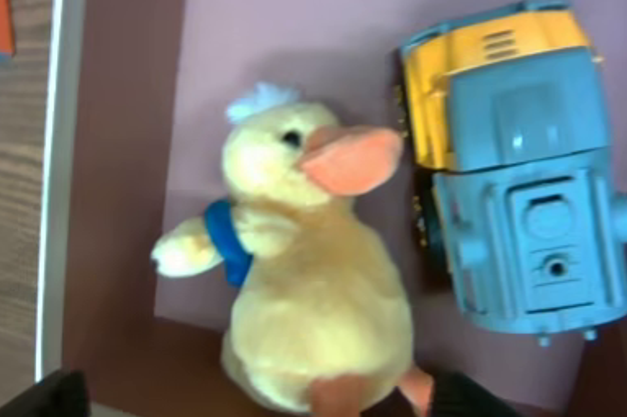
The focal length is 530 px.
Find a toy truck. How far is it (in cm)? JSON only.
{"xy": [527, 224], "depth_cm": 14.8}
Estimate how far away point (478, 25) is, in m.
0.166
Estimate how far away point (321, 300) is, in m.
0.165
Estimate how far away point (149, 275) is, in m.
0.247
